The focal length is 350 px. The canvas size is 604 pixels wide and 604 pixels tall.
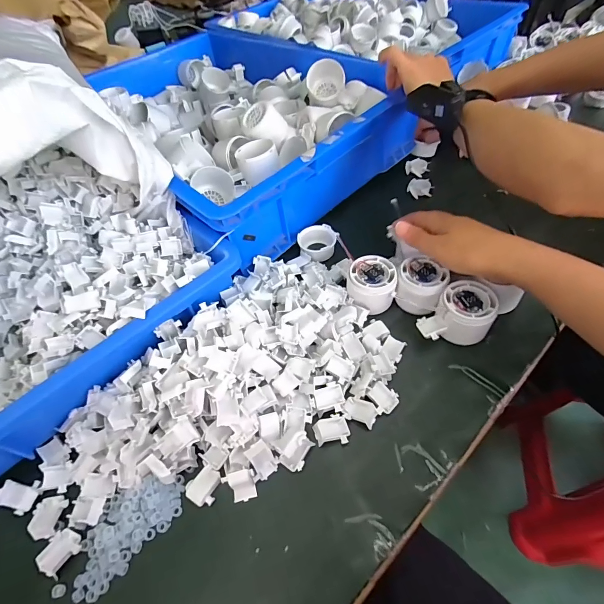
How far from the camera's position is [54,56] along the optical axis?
22.81 inches

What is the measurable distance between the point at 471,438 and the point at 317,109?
0.49 m

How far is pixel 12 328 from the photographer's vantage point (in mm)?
398

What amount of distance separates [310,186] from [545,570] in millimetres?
1081

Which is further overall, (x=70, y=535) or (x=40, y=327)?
(x=40, y=327)

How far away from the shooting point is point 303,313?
402 millimetres

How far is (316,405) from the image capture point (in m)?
0.36

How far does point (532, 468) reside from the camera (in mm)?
899

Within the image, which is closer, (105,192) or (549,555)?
(105,192)

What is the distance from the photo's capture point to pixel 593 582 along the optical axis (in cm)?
84.9

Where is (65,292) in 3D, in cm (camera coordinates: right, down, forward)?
(-26.9, -1.1, 39.7)

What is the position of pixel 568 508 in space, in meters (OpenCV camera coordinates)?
(0.596, 0.462, 0.788)

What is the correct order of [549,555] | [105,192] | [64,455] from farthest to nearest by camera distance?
[549,555] > [105,192] > [64,455]

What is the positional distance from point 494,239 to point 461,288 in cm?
6.2

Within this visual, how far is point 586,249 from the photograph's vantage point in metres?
0.52

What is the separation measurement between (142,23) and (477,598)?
1628 mm

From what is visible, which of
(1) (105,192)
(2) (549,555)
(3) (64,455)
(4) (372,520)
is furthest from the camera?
(2) (549,555)

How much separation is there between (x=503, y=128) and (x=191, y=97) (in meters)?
0.66

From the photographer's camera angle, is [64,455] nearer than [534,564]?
Yes

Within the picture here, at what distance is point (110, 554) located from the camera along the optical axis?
0.30 m

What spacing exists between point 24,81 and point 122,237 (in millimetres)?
185

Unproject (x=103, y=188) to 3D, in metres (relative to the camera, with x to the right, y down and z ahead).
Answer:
(-0.250, -0.143, 0.441)

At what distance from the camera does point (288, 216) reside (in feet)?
1.58
